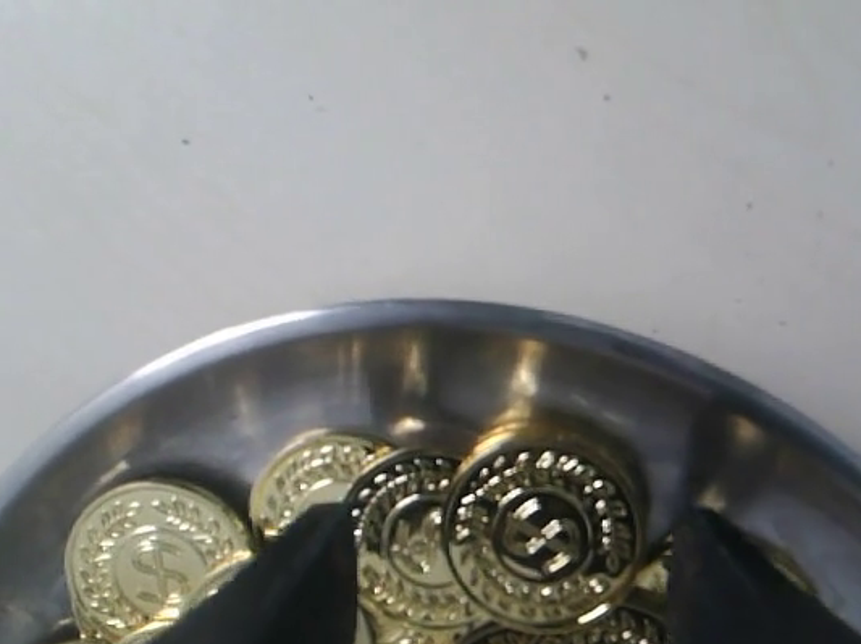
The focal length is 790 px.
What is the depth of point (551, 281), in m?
0.13
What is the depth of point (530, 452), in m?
0.13
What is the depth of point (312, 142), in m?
0.14
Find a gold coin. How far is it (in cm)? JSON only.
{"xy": [147, 539], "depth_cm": 14.0}
